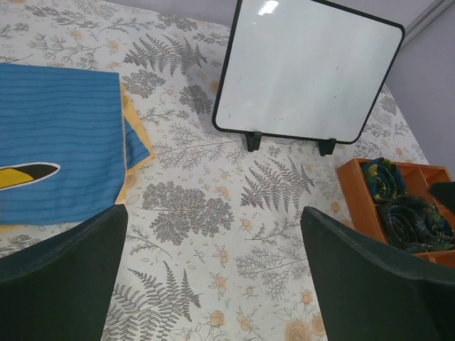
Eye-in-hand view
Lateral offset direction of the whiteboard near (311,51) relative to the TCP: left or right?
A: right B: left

A

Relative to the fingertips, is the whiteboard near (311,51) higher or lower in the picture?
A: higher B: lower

A

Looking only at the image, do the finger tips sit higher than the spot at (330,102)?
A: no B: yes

A

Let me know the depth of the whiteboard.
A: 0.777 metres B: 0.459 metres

B

